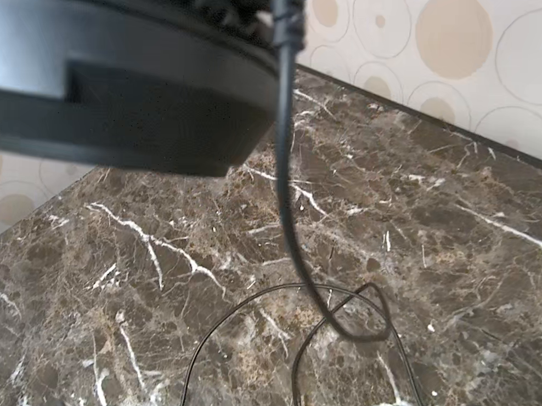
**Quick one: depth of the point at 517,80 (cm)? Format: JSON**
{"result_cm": 44.2}

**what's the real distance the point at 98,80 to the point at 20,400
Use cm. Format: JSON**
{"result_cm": 47.0}

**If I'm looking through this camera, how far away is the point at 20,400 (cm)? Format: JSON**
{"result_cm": 41.1}

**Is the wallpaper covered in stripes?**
No, it has circles.

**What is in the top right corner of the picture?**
It is a pale wall covering with a printed pattern.

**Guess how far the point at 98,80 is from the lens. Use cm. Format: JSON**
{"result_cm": 7.9}

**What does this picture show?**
A dark cable loops over a brown marble-patterned surface, with a blurry black object close to the camera and patterned wallpaper behind.

